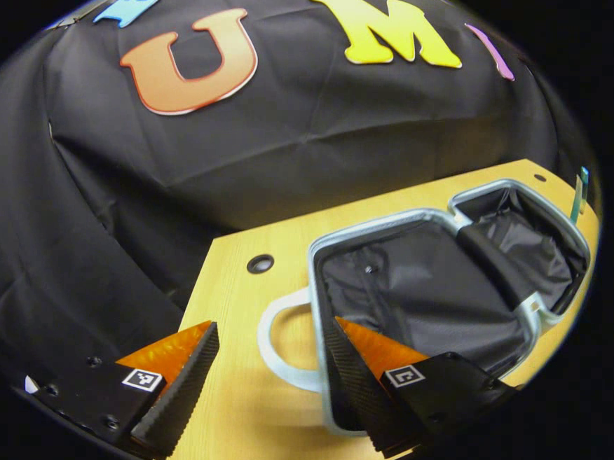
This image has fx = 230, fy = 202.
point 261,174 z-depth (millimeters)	421
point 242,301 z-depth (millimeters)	319
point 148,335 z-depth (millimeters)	408
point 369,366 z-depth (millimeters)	82
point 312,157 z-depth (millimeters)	414
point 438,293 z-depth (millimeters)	209
